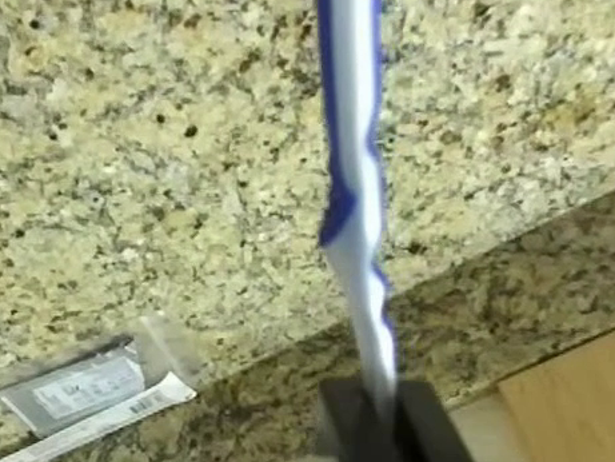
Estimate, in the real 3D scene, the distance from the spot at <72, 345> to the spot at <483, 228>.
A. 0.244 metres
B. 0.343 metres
A

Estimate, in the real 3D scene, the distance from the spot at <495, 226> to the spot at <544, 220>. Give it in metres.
0.031 metres

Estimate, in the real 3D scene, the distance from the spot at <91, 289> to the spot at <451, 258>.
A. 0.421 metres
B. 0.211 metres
B

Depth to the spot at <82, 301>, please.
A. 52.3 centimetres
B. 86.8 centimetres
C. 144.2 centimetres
A

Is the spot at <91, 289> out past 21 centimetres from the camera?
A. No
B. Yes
B

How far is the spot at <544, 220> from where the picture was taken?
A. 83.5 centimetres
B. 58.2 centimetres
B

